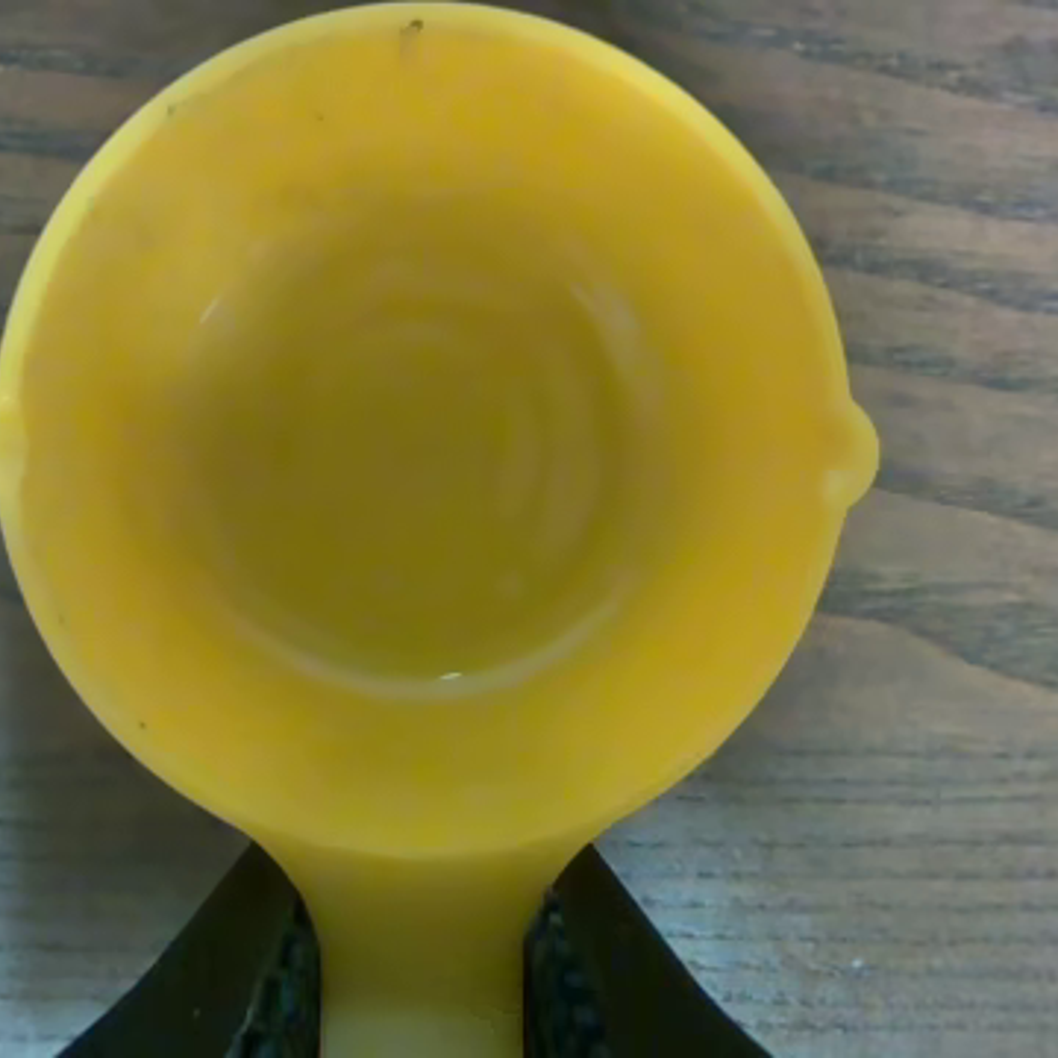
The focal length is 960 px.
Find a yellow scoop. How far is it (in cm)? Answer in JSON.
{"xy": [418, 436], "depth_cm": 9.6}
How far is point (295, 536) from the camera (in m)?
0.095
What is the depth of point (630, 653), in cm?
9.2
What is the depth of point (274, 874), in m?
0.078
